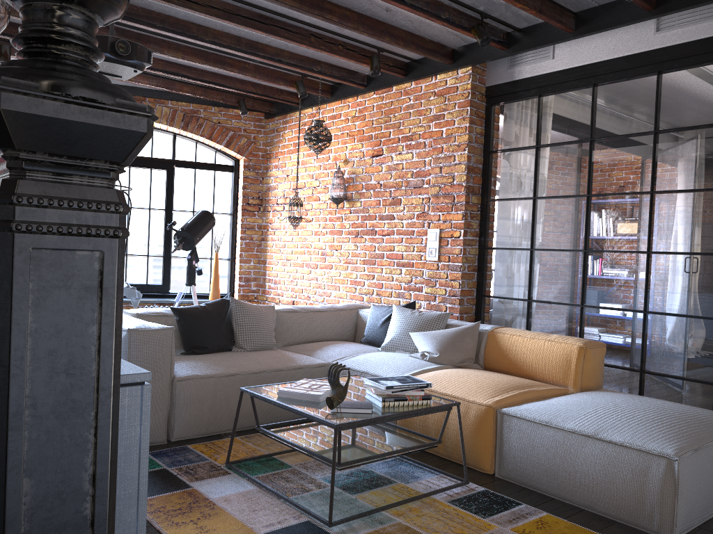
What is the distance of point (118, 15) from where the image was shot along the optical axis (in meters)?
0.85

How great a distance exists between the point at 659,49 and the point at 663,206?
3.20 ft

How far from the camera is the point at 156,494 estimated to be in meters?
2.68

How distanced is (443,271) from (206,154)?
40785 millimetres

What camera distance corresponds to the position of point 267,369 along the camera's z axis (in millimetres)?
3805

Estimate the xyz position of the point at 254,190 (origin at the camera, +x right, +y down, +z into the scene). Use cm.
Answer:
(-115, -91, 695)

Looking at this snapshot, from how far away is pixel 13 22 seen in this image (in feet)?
15.3

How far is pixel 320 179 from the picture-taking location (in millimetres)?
6165

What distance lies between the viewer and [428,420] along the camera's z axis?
340 cm

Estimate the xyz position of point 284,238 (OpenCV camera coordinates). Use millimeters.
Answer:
(-774, -353, 6634)

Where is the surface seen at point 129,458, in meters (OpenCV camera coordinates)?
(-0.43, 0.36, 1.17)

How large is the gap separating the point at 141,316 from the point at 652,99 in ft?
11.6

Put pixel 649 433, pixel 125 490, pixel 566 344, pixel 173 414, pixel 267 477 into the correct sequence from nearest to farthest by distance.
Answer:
pixel 125 490
pixel 649 433
pixel 267 477
pixel 173 414
pixel 566 344

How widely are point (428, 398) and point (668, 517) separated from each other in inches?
42.2

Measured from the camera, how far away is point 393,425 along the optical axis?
3183 millimetres

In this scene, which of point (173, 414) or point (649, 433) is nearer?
point (649, 433)

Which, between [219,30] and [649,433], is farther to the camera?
[219,30]

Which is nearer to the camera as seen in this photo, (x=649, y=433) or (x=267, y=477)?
(x=649, y=433)

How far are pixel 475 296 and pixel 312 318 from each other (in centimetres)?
130

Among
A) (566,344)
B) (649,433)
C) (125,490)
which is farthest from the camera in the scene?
(566,344)

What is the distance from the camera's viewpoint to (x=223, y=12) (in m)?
4.09

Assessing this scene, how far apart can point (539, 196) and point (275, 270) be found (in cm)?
323

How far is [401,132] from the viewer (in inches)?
208
